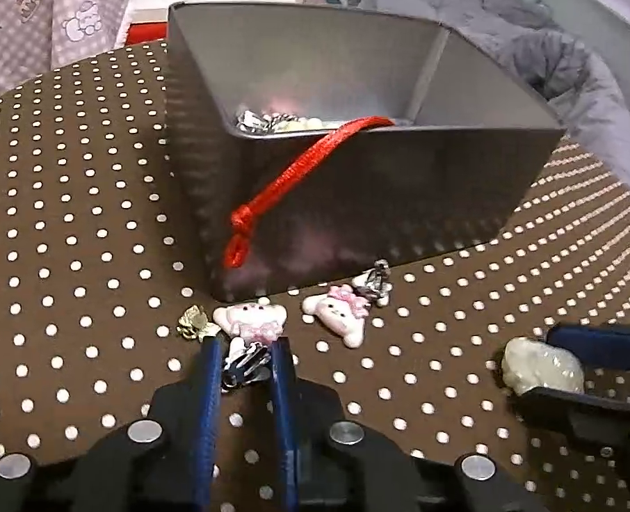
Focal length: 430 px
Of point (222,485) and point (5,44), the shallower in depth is point (222,485).
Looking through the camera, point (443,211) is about 152 mm away.
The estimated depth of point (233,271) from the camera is 129 mm.
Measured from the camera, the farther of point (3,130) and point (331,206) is point (3,130).
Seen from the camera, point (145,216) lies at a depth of 155 mm.
